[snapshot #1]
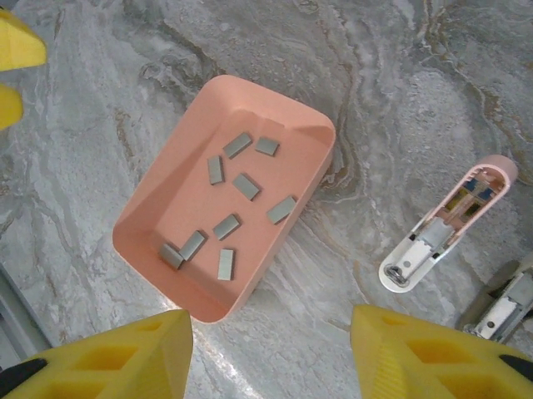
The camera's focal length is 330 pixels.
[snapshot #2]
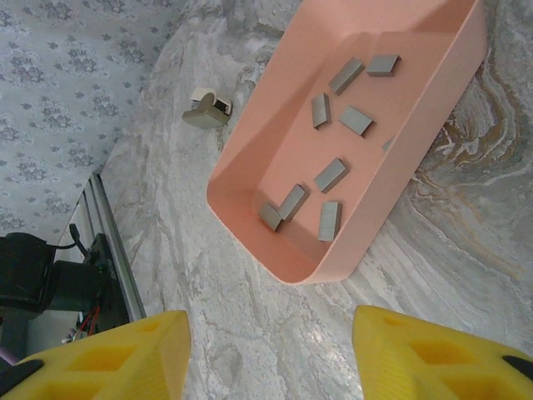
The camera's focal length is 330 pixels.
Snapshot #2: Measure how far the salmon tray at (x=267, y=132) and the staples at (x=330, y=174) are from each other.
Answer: 7.2 centimetres.
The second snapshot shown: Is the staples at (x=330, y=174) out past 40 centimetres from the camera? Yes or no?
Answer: No.
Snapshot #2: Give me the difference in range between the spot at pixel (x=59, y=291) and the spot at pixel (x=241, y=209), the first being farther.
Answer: 12.9 centimetres.
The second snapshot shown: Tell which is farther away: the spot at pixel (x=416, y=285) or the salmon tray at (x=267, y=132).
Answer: The salmon tray at (x=267, y=132).
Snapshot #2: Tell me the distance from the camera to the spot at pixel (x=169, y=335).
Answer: 7.8 centimetres.
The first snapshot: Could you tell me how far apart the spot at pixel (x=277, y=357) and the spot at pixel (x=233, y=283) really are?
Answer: 6.8 centimetres.
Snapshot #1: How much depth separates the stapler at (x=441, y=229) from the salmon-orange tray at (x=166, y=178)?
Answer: 7.7 centimetres.
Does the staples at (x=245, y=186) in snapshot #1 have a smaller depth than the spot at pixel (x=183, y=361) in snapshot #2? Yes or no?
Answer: No.
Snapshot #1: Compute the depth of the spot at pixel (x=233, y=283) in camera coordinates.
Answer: 27.7 centimetres.
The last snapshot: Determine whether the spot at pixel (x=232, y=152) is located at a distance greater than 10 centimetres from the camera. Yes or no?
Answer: Yes.
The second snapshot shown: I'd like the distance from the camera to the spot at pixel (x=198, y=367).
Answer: 27.0 centimetres.
